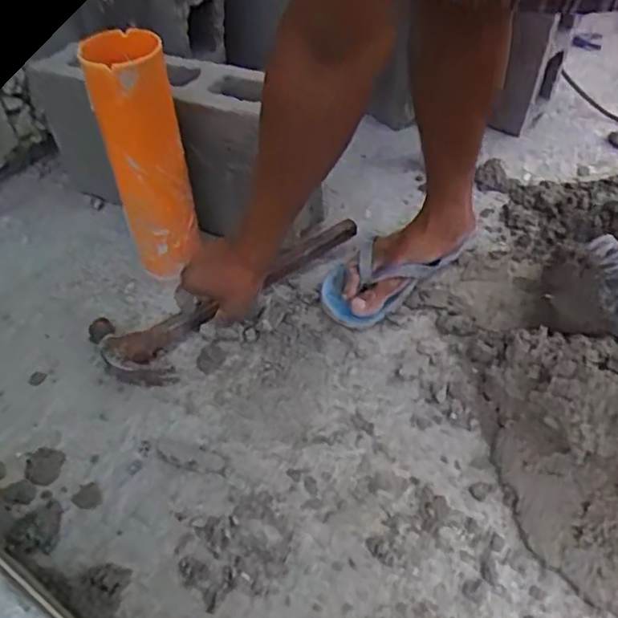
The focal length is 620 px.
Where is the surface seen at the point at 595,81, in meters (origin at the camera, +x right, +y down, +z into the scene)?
(0.548, -0.435, 1.185)

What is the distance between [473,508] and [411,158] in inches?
22.96

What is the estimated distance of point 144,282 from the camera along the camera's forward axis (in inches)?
30.96

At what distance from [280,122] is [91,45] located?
0.775 feet

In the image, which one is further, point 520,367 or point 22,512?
point 520,367

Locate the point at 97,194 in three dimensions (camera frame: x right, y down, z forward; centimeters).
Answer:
(-30.0, -16.2, 87.9)

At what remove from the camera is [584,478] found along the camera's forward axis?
57.5cm

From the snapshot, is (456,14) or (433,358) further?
(433,358)

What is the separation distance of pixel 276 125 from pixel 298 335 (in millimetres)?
291

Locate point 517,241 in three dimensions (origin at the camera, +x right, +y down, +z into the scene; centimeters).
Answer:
(28.2, -9.1, 84.0)

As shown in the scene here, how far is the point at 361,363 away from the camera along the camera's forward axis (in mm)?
707

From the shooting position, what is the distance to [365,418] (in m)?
0.660

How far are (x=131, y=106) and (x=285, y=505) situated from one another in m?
0.419

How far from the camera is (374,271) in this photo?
0.749 m

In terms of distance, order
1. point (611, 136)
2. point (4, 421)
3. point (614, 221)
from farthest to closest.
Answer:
point (611, 136), point (614, 221), point (4, 421)

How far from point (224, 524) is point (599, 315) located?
0.451m

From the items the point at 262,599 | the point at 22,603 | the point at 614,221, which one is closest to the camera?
the point at 22,603

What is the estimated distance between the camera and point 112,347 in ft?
2.209

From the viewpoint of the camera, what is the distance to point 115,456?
62.9 cm

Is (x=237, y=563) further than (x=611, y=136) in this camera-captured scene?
No

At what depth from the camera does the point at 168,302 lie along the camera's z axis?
76.7 cm

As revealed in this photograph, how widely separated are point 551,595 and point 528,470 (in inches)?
4.28

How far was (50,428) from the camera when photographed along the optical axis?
65.2 centimetres
